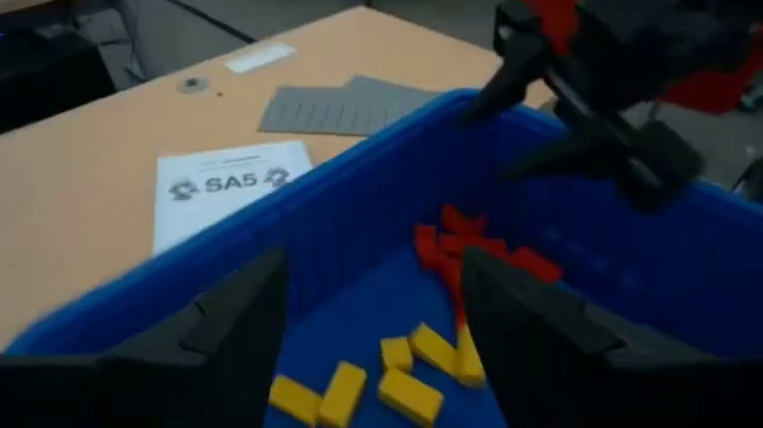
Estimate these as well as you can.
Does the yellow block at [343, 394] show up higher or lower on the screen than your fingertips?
Lower.
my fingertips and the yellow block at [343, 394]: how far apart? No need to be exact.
39 centimeters.
